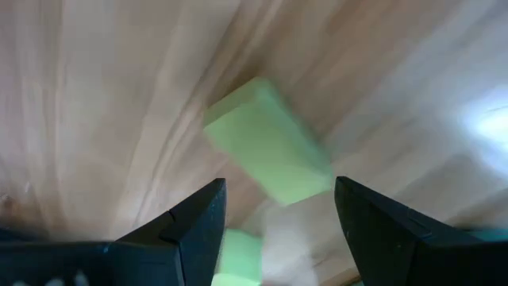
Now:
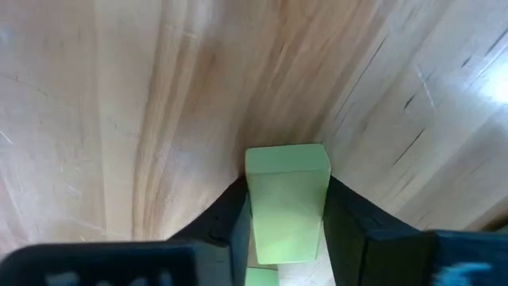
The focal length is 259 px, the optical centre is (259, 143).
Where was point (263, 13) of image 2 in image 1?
[315, 28]
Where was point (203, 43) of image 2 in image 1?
[265, 39]
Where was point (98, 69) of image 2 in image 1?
[179, 39]
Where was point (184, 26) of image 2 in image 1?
[255, 24]
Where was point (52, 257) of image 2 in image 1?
on the gripper
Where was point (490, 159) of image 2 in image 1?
[444, 169]
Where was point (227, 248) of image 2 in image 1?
on the gripper
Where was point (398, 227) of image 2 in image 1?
on the gripper
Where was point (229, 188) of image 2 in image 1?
on the gripper
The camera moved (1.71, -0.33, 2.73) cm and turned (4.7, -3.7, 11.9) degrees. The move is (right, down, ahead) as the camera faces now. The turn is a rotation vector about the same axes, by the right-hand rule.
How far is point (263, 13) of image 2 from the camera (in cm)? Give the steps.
Same point in image 1: (315, 28)
Lens distortion: small
With the camera's turn undone = (315, 28) rotated by (-4.7, 3.7, -11.9) degrees = (308, 41)
Shift in x = 308 - 263 = 45 px
Pixels from centre = 308 - 259 = 49 px
Depth = (focal length * move right - pixels from centre * move ahead) / shift = (259 * 1.71 - 49 * 2.73) / 45 = (442.89 - 133.77) / 45 = 309.12 / 45 = 6.9 cm
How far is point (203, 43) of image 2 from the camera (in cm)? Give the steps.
Same point in image 1: (265, 39)
Lens distortion: small
With the camera's turn undone = (265, 39) rotated by (-4.7, 3.7, -11.9) degrees = (262, 62)
Shift in x = 262 - 203 = 59 px
Pixels from centre = 262 - 259 = 3 px
Depth = (focal length * move right - pixels from centre * move ahead) / shift = (259 * 1.71 - 3 * 2.73) / 59 = (442.89 - 8.19) / 59 = 434.7 / 59 = 7.4 cm
